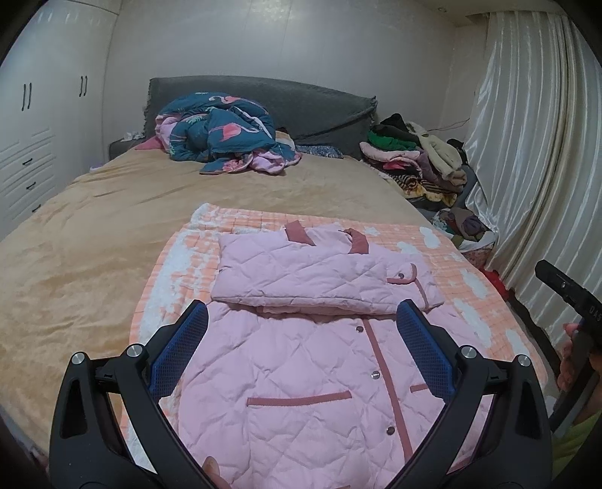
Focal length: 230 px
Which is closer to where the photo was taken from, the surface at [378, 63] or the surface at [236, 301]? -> the surface at [236, 301]
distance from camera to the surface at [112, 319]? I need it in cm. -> around 30.9 centimeters
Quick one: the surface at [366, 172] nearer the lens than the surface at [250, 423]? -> nope
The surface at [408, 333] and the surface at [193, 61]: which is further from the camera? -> the surface at [193, 61]
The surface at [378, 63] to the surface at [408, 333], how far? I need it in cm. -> around 260.8 centimeters
